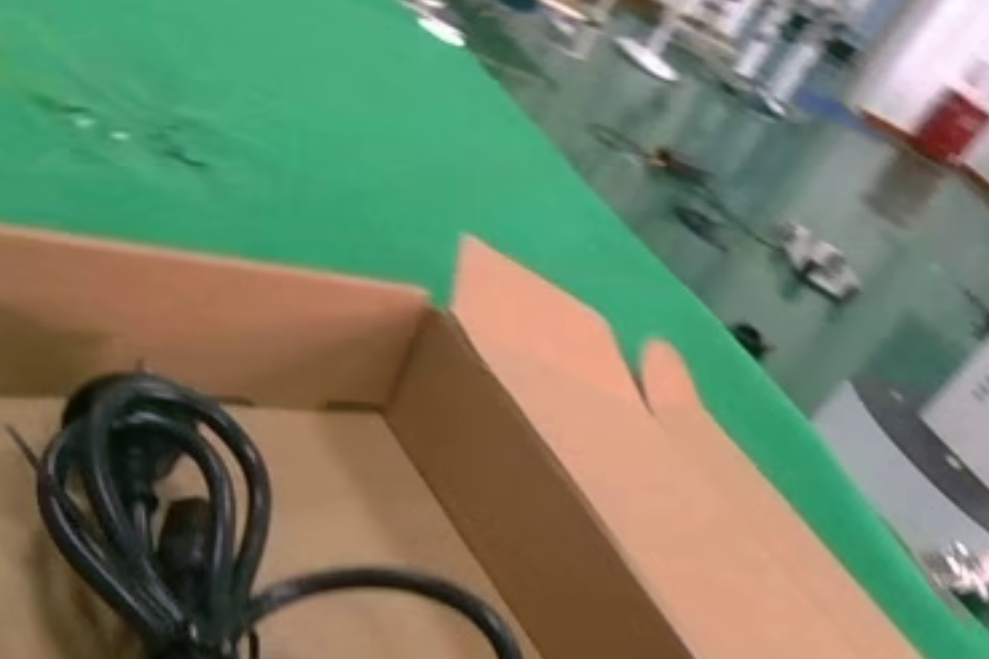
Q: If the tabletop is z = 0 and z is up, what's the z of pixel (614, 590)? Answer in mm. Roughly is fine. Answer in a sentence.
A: Its height is 39 mm.
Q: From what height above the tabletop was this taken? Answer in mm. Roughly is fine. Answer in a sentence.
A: The camera is at 232 mm.
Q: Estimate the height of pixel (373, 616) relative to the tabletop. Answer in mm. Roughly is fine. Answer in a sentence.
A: Its height is 0 mm.
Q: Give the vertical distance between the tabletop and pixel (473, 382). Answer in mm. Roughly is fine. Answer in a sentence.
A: Its height is 42 mm.
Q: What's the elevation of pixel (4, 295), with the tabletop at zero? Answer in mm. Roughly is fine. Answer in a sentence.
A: Its height is 37 mm.
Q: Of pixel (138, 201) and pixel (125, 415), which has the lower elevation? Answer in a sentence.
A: It's pixel (138, 201).
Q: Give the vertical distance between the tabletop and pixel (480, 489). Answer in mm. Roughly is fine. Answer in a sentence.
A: It's 18 mm up.
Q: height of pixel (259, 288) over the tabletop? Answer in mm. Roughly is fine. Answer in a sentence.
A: It's 48 mm up.
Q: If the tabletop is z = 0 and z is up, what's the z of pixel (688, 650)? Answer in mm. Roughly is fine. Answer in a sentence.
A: Its height is 48 mm.
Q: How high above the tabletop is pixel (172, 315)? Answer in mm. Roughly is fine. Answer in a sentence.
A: It's 35 mm up.
